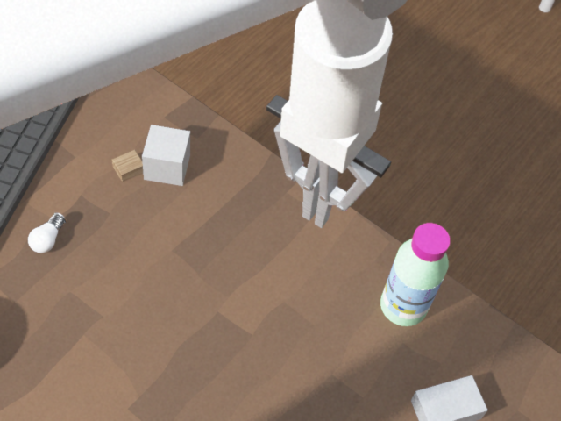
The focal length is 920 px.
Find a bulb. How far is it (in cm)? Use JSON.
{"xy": [46, 234], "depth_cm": 84.9}
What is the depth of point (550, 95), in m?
2.077
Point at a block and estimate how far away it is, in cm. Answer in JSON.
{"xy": [128, 165], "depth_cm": 90.8}
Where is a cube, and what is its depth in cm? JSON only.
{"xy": [166, 155], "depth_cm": 88.7}
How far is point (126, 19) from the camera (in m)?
0.351
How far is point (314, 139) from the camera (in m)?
0.590
